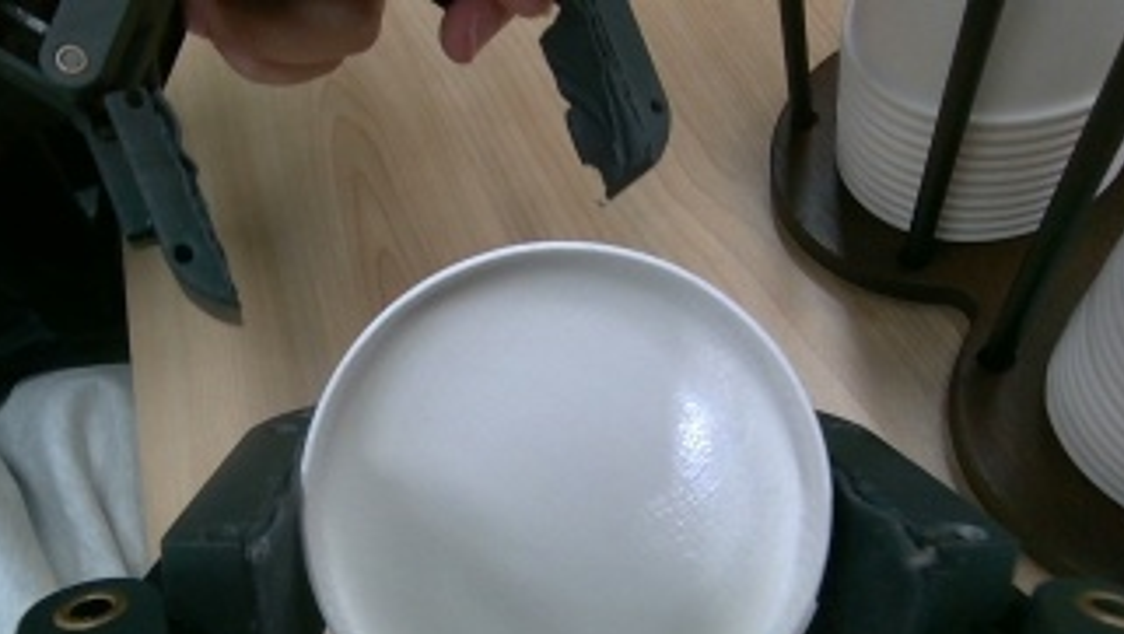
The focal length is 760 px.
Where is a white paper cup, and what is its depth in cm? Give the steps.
Pixel: (565, 474)
Endpoints: (306, 504), (828, 504)
Span in the image = 828 − 306 = 522 px
Actual span ≈ 5.6 cm
Depth = focal length × actual span ÷ span in the image = 760 × 5.6 ÷ 522 = 8.2 cm
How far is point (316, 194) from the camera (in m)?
0.339
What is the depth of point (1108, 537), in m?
0.177
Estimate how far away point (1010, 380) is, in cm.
19.8
